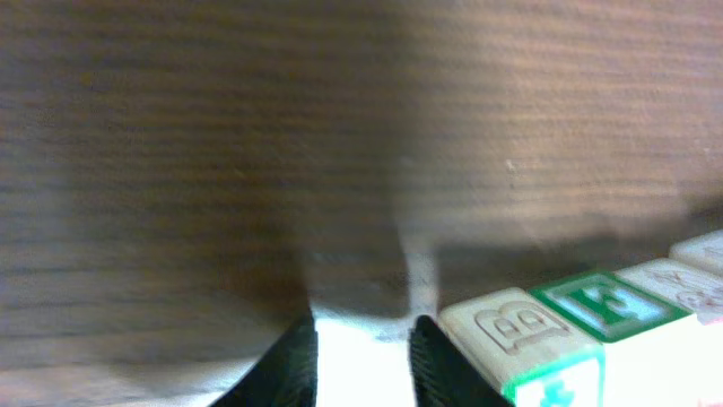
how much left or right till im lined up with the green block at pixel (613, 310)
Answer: 2.6 inches right
